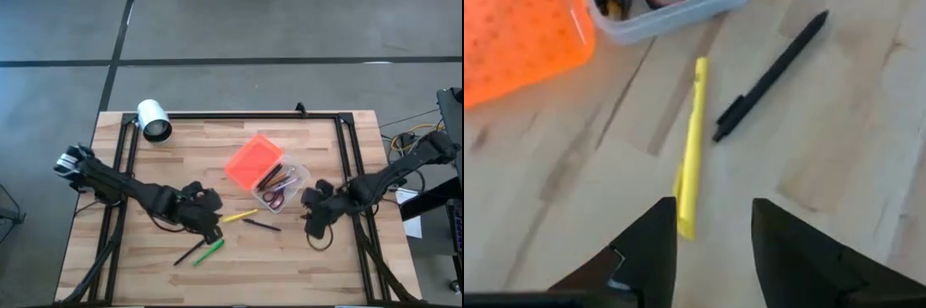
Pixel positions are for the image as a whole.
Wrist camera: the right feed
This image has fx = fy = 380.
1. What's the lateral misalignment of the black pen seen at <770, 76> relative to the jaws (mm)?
Right by 58 millimetres.
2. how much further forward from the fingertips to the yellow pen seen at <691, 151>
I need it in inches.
6.2 inches.
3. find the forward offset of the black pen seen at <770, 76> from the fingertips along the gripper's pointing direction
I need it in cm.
19.4 centimetres.
